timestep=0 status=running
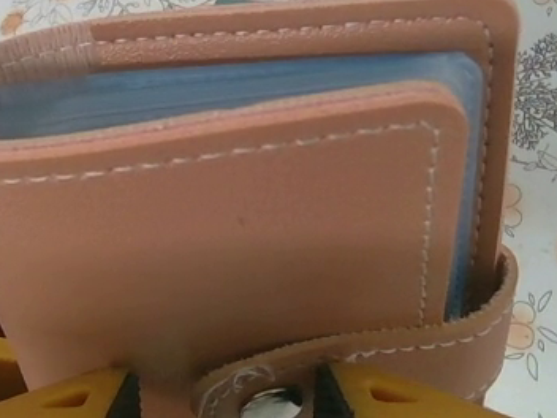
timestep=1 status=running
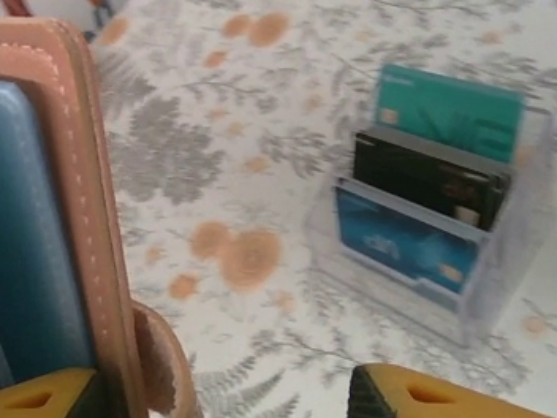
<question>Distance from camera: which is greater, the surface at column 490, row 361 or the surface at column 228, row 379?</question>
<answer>The surface at column 228, row 379 is deeper.</answer>
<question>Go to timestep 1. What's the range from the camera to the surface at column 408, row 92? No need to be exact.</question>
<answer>Around 0.35 m.</answer>
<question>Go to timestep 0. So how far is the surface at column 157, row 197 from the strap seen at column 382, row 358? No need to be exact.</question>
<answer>About 0.04 m.</answer>
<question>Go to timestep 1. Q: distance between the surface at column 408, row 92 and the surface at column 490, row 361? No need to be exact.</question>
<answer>Just about 0.15 m.</answer>
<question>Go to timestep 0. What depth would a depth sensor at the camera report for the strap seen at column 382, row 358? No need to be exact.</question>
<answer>Estimated at 0.09 m.</answer>
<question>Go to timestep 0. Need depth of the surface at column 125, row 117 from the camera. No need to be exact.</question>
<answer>The camera is 0.08 m from the surface at column 125, row 117.</answer>
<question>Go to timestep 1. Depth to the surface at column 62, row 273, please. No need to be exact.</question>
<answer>Maybe 0.08 m.</answer>
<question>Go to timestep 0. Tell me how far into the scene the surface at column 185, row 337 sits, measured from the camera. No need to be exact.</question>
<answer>I'd estimate 0.09 m.</answer>
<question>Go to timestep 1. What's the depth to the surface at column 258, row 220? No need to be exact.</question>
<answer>Maybe 0.44 m.</answer>
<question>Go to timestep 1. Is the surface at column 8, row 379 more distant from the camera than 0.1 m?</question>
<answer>nope</answer>
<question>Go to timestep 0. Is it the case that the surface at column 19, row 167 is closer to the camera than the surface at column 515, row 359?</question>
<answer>yep</answer>
